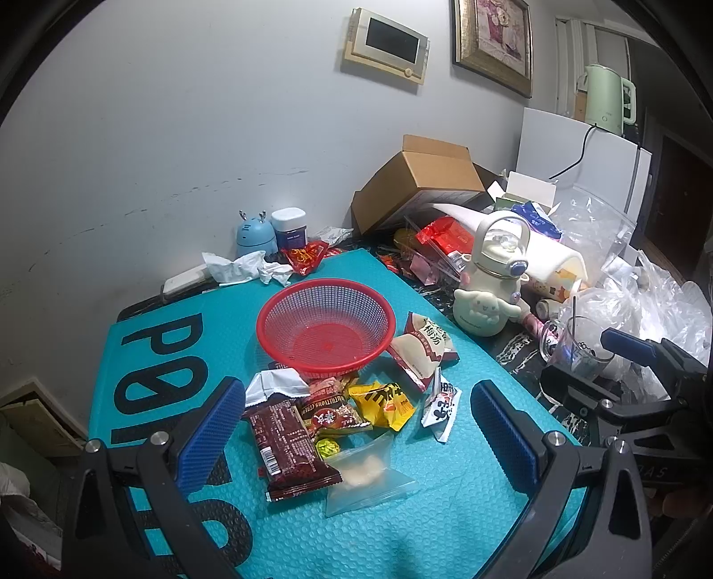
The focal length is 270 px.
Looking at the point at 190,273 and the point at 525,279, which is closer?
the point at 525,279

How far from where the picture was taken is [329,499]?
0.693 ft

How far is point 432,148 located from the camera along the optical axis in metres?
0.499

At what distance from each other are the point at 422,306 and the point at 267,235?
32.7 cm

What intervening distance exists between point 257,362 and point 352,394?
161 millimetres

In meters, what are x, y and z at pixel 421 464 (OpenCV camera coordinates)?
(0.072, 0.175, 0.251)

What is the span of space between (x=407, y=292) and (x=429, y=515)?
1.179 ft

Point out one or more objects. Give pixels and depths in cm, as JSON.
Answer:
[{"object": "teal mat", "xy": [400, 534], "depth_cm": 18.8}]

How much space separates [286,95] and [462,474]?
0.688 meters

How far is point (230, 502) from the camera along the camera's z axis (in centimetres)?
20.4

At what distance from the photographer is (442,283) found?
510 mm

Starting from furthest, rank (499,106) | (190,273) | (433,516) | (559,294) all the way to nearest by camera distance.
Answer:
(499,106), (190,273), (559,294), (433,516)

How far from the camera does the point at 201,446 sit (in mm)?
69

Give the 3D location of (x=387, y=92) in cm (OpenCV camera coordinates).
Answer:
(8.0, -51.3, 52.8)

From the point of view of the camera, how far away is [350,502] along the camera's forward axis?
213 millimetres

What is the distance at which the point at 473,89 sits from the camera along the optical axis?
627mm

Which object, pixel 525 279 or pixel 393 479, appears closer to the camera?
pixel 393 479

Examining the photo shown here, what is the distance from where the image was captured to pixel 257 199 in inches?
20.88
